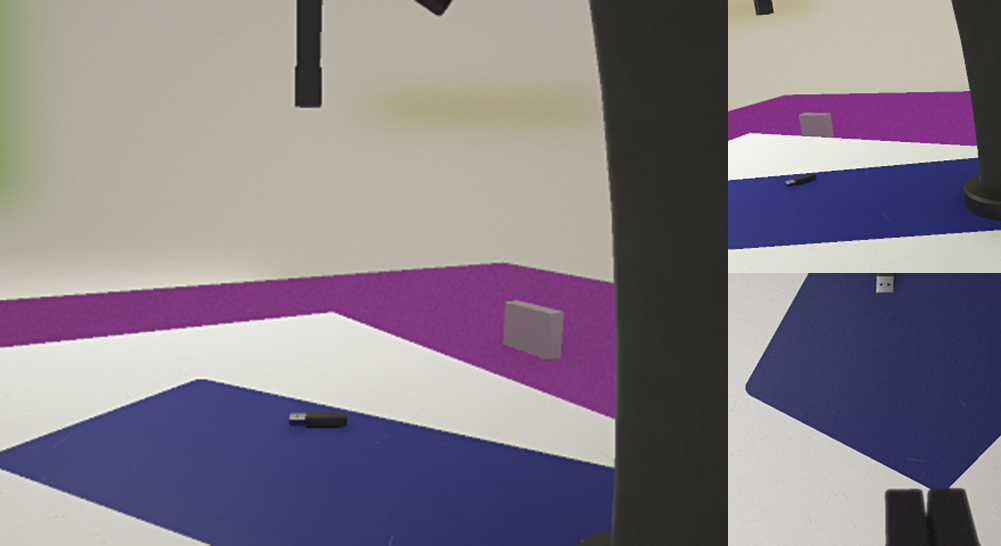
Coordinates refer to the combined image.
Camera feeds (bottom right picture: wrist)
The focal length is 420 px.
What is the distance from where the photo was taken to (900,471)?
15.65 inches

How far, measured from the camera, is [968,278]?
0.993ft

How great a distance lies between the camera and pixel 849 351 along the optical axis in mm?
335

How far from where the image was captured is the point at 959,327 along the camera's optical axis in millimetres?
322

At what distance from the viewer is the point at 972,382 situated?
1.137ft

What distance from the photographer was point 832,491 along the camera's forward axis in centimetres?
41.2

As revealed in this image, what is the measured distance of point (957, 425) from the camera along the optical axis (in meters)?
0.37

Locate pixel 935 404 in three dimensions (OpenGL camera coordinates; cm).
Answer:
(6.0, 0.5, -35.8)

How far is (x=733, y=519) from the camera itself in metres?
0.43

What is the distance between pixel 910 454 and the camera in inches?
15.23
